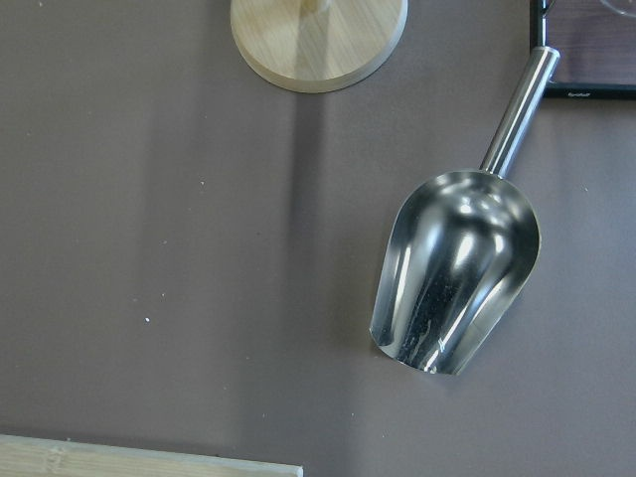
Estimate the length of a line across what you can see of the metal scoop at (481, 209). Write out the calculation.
True size ≈ 8.3 cm
Edge pixels: (436, 177), (538, 250)
Size in the image = √((538 - 436)² + (250 - 177)²) = 125 px
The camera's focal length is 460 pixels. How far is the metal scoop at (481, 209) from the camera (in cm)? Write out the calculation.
Depth = focal length × true size / size in the image = 460 × 8.3 / 125 = 30.5 cm
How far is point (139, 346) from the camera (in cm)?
36.7
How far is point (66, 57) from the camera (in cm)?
41.7
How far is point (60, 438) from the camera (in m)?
0.362
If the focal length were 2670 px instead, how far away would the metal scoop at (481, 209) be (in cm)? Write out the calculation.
Depth = focal length × true size / size in the image = 2670 × 8.3 / 125 = 177.3 cm
